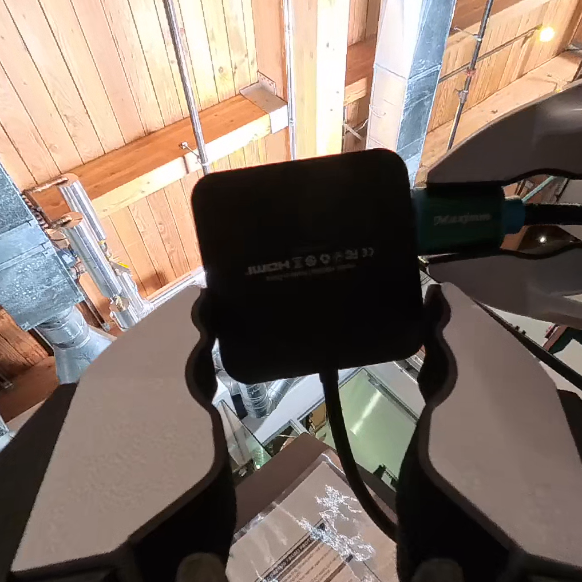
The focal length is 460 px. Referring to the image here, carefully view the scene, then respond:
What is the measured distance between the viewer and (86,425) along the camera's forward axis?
3.21 inches

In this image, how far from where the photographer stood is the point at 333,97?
9.168 feet

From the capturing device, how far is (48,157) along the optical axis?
255.1 cm

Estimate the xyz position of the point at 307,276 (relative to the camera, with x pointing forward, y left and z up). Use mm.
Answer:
(126, -5, 3)

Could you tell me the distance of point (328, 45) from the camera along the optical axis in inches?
100.15

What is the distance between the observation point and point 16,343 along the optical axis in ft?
10.294

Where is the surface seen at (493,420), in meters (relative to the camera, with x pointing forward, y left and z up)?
(0.078, -0.036, -0.024)

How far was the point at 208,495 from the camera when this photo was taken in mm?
69

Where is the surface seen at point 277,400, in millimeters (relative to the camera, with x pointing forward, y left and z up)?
(3951, 89, -973)

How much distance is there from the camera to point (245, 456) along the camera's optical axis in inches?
160.63

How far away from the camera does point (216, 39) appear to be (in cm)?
276.6

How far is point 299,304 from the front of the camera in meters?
0.128
